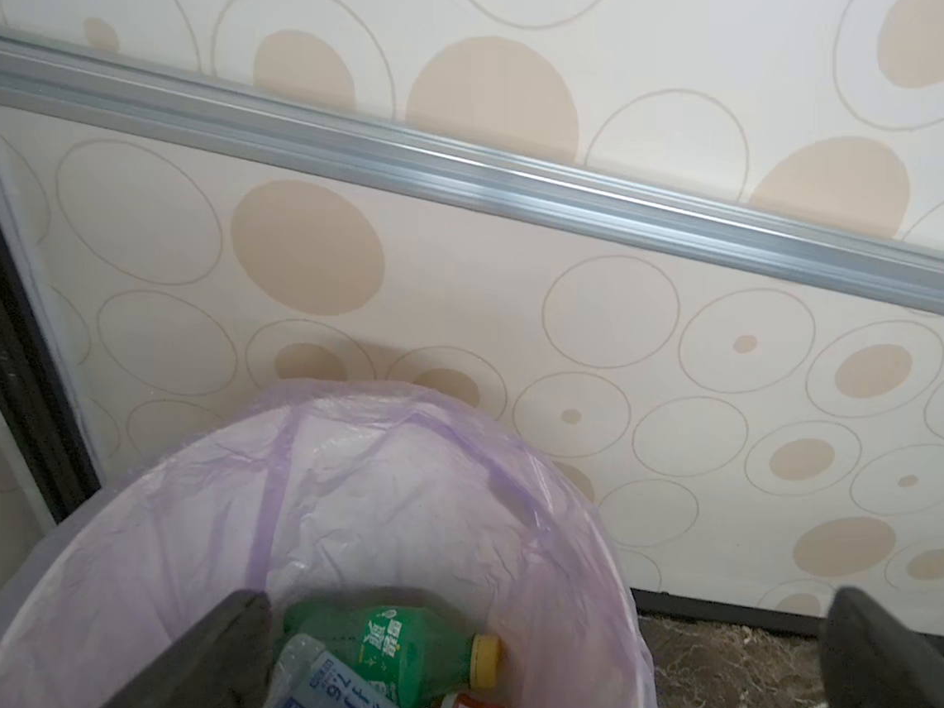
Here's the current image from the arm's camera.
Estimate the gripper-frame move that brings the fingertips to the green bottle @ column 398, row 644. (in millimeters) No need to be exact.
left: 97, then down: 277, then forward: 185
